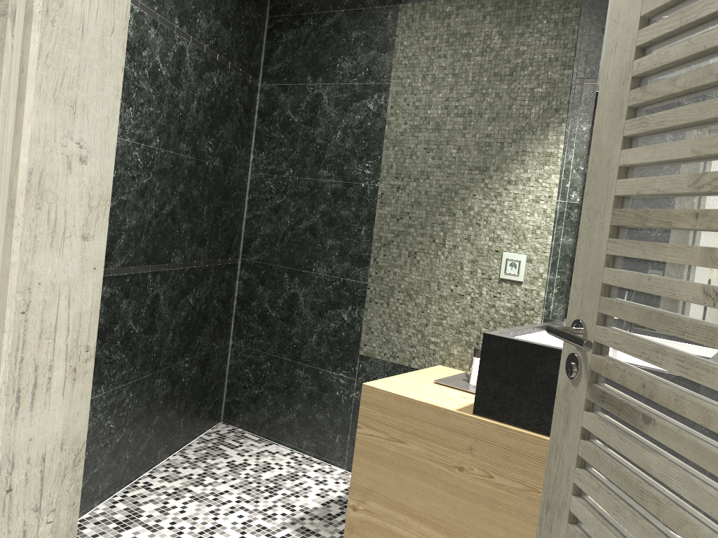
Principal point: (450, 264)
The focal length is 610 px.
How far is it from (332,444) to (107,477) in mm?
1150

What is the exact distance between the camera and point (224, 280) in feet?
12.3

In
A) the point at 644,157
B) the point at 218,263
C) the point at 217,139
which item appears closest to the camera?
the point at 644,157

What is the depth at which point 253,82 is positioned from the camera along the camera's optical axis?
3.79 m

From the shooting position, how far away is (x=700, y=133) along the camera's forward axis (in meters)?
1.14

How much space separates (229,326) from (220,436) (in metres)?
0.68

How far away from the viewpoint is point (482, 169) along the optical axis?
307 cm

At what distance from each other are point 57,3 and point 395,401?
206cm

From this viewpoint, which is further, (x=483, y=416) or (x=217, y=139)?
(x=217, y=139)

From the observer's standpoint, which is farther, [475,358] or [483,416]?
[475,358]

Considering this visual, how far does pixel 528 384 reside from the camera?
2.26m

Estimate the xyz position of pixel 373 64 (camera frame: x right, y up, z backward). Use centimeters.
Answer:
(-43, 112, -343)

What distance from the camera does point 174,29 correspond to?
2834 millimetres

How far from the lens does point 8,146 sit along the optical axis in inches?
25.5

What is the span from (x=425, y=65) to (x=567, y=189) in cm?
106

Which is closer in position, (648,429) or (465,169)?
(648,429)

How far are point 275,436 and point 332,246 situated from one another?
48.5 inches

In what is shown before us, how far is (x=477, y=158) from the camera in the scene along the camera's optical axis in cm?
308

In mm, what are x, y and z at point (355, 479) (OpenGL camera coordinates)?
(-412, -924, -2628)

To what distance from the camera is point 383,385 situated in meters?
2.62

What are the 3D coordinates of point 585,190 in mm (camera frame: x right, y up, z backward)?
(329, 179, -1491)

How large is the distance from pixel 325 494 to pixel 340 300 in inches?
41.1

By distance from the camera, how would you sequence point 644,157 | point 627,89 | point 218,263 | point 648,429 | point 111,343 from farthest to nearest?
point 218,263 > point 111,343 > point 627,89 > point 644,157 > point 648,429
